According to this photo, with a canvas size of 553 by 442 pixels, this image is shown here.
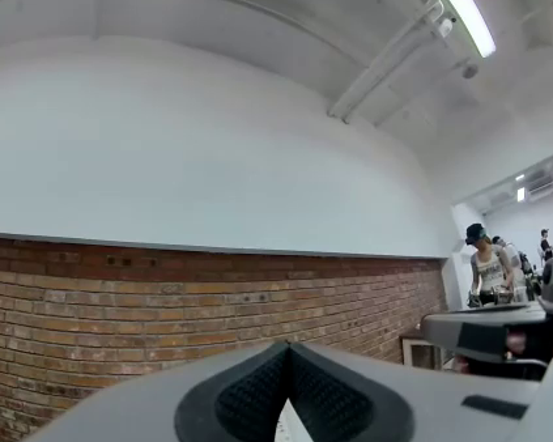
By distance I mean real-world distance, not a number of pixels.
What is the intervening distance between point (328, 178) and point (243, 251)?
823 mm

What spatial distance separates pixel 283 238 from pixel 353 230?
1.858 feet

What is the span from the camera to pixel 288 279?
109.7cm

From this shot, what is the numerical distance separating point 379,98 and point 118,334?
299.9 cm

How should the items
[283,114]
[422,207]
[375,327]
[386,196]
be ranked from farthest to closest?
[422,207], [386,196], [283,114], [375,327]

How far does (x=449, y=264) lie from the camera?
81.29 inches

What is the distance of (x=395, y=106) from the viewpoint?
206.5 cm

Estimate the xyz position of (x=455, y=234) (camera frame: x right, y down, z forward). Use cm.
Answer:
(249.4, 12.7, 216.0)

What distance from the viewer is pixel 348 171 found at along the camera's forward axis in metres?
1.530

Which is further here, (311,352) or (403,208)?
(403,208)

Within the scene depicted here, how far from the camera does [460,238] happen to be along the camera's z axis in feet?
6.884

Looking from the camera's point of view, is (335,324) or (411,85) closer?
(335,324)

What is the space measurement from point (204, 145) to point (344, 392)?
45.24 inches

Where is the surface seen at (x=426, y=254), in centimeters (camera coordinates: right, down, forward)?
(156.4, 31.5, 171.8)

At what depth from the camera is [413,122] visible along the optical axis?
7.566 feet

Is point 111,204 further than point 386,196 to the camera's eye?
No

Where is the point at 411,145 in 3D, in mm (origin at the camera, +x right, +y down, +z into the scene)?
(2113, -1253, 2705)

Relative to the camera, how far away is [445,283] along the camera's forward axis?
2.045 meters

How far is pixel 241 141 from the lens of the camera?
1142 mm

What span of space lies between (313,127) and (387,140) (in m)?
1.387

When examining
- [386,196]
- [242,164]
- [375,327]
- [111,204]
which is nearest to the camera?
[111,204]

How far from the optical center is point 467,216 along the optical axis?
2.563 m

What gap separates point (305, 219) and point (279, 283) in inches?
15.58
